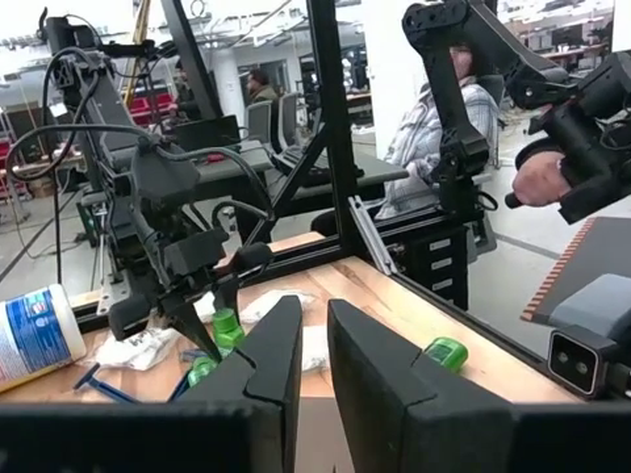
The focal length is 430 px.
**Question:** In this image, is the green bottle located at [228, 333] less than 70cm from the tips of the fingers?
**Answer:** yep

